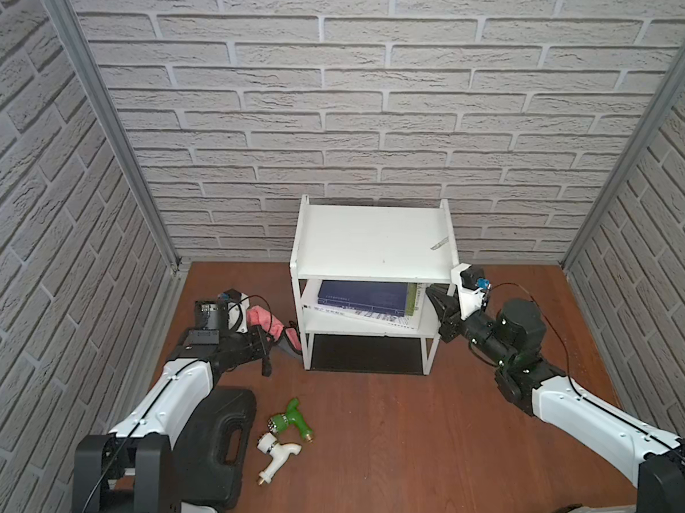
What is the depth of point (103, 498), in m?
0.45
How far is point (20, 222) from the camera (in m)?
0.68
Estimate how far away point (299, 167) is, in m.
1.03
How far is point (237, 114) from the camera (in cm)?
93.0
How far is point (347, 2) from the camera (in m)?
0.76
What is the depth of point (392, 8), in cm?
76.7
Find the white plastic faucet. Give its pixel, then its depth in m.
(278, 452), 0.860 m
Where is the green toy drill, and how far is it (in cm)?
(278, 423), 88.3 cm
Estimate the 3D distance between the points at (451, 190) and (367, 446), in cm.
67.1
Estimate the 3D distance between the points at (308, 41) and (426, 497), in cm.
92.9
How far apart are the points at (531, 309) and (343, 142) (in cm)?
59.6
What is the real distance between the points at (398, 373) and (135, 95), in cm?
85.2
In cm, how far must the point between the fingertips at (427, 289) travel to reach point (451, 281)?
10.4
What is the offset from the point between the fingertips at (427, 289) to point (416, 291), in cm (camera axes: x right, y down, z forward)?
-0.3, 0.1, 10.4
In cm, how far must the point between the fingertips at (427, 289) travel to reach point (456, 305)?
10.5
